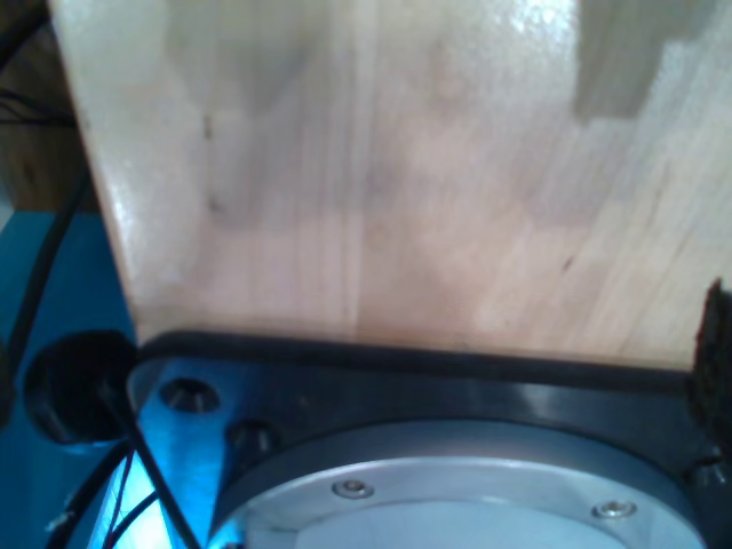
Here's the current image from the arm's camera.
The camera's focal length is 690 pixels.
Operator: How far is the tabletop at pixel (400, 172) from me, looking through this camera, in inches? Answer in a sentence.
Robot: The tabletop at pixel (400, 172) has a depth from the camera of 4.1 inches.
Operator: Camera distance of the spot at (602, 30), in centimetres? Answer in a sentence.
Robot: Relative to the camera, the spot at (602, 30) sits at a depth of 8.7 centimetres.
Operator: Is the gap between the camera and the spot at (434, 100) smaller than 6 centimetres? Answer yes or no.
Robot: no
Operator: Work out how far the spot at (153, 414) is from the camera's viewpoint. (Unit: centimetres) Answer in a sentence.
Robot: The range from the camera to the spot at (153, 414) is 14.1 centimetres.
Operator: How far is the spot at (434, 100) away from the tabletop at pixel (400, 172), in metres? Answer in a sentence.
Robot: The distance separating the spot at (434, 100) and the tabletop at pixel (400, 172) is roughly 0.013 metres.
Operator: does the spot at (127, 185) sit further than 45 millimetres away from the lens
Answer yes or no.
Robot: yes
